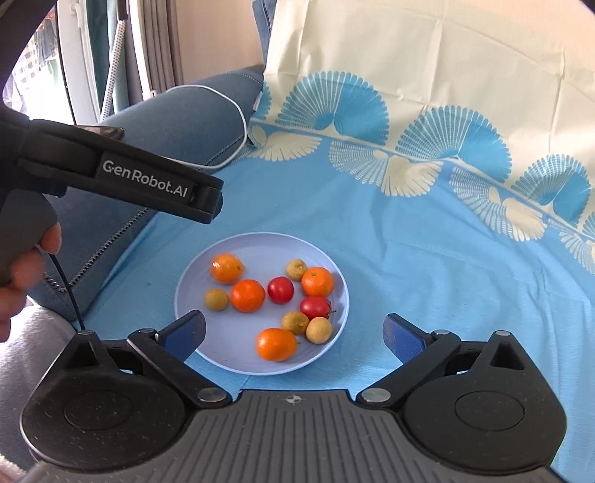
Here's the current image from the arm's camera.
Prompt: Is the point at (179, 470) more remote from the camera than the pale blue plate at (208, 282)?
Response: No

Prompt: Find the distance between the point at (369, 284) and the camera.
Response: 35.7cm

